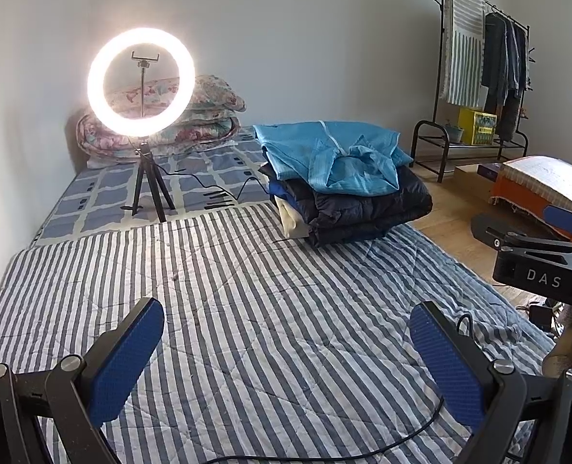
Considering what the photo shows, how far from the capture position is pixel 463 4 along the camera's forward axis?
4.682 feet

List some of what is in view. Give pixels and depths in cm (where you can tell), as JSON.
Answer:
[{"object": "black cable", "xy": [331, 459]}, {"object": "tripod", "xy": [137, 81]}, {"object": "striped quilt", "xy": [259, 298], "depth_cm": 50.3}, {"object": "light blue garment", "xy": [331, 153], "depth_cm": 63.6}]

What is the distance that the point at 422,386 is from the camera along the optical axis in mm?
343

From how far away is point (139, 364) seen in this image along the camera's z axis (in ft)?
0.30

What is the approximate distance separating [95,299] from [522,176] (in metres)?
2.03

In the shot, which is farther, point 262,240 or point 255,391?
point 262,240

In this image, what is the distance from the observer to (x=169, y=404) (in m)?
0.32

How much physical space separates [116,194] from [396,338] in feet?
3.06

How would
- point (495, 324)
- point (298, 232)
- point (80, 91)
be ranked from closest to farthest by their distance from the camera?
point (495, 324) < point (298, 232) < point (80, 91)

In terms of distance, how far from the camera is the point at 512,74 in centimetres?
162.8

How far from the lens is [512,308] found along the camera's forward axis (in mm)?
449

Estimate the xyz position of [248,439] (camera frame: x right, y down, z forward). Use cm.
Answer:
(-4.3, 24.9, 29.3)

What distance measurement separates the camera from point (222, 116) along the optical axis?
1.25m

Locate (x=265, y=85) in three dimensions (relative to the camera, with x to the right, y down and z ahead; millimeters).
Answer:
(-126, -898, 1674)

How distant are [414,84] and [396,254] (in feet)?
6.64

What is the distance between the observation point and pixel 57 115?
87.5cm

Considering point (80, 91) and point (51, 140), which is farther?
point (80, 91)

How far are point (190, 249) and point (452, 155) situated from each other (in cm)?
220.5
